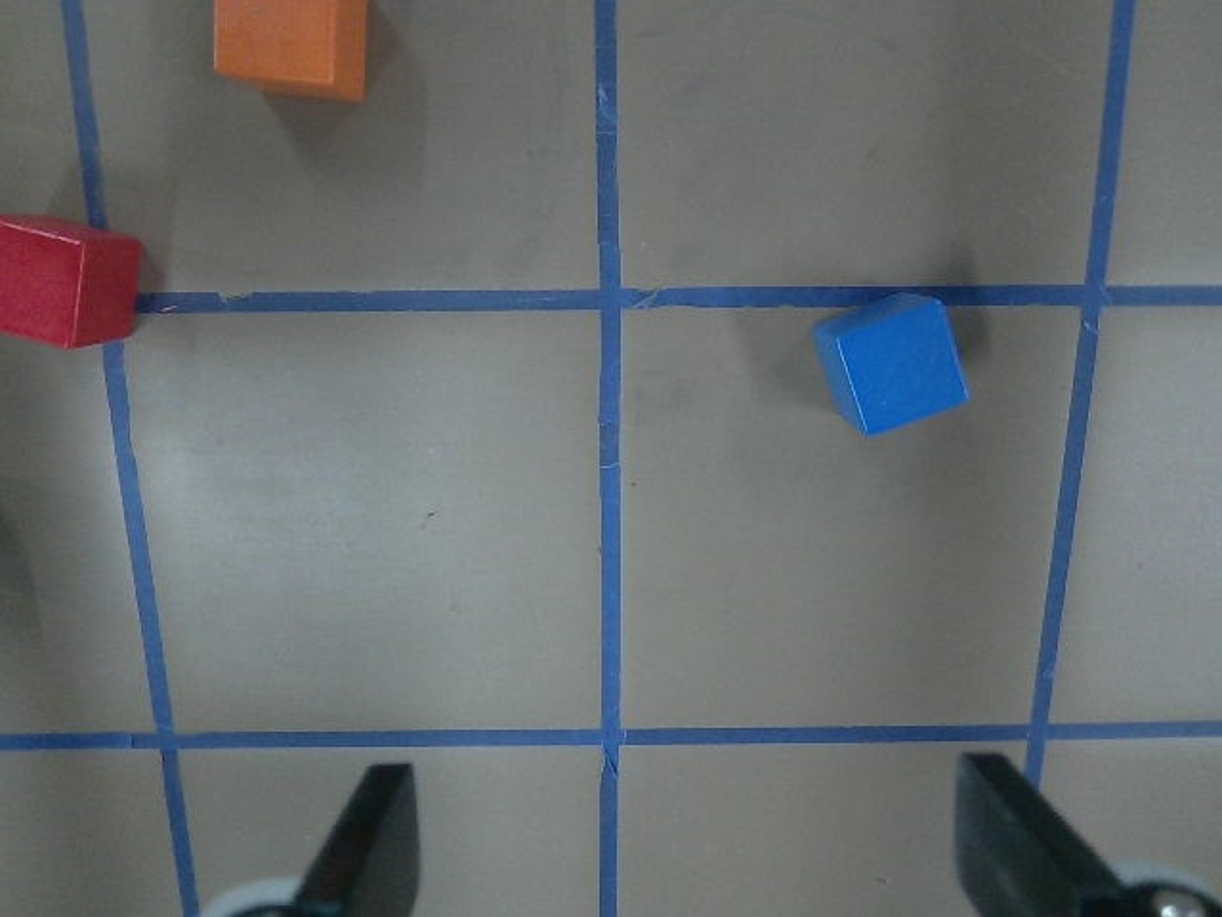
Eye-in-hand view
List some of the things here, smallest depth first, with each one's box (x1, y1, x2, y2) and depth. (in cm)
- orange block: [214, 0, 369, 101]; 36.0 cm
- red block: [0, 216, 141, 348]; 38.3 cm
- blue cube: [813, 294, 970, 436]; 39.1 cm

